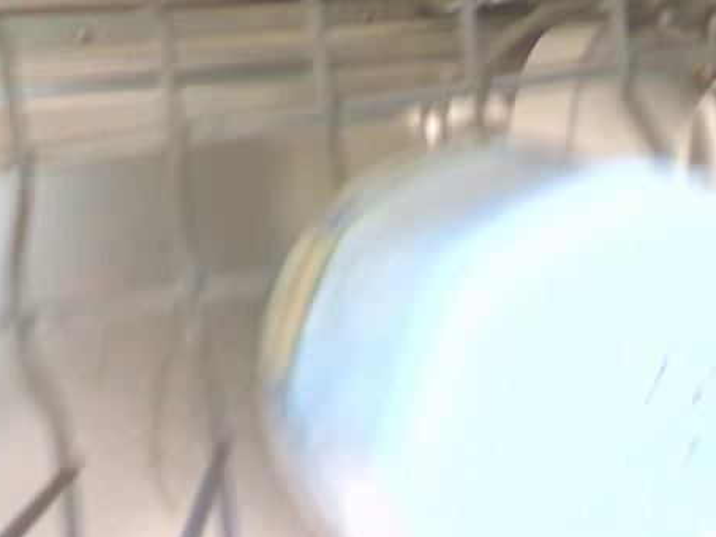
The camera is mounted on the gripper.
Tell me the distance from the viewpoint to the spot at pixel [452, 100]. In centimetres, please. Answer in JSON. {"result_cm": 20.6}
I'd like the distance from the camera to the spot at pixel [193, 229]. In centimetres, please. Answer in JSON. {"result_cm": 19.9}
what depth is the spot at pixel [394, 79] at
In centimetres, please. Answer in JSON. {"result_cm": 20.5}
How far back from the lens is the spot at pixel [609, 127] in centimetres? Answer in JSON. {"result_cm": 20.6}
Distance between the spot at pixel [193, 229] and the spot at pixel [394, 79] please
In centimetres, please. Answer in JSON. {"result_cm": 5.4}
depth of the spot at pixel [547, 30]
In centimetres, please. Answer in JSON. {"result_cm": 21.1}
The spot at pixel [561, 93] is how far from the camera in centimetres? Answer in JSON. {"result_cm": 20.6}
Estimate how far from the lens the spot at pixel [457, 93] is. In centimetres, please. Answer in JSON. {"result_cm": 20.6}
